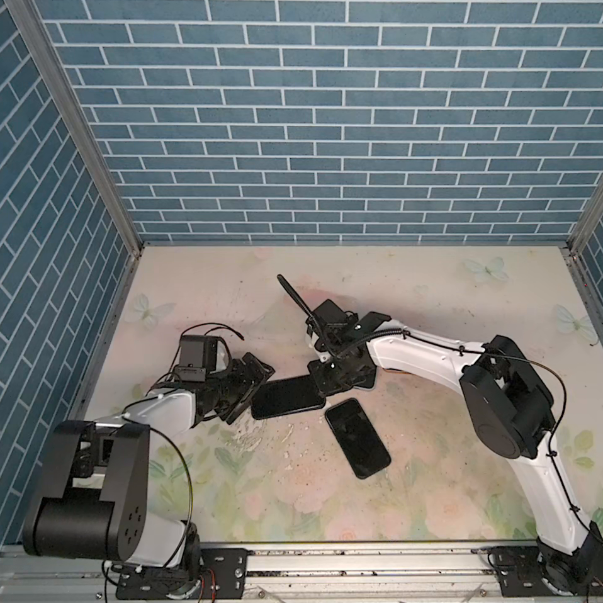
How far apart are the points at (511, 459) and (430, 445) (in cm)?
33.9
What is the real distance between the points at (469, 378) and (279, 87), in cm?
69.9
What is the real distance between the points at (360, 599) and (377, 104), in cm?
90.8
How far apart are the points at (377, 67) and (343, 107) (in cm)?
10.7
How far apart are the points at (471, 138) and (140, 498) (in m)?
0.922
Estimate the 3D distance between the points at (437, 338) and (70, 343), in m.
0.787
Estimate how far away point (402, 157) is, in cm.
107.2
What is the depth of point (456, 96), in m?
0.953
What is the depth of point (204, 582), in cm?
73.7
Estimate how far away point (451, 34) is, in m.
0.861
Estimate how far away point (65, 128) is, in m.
0.971
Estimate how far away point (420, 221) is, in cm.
122.1
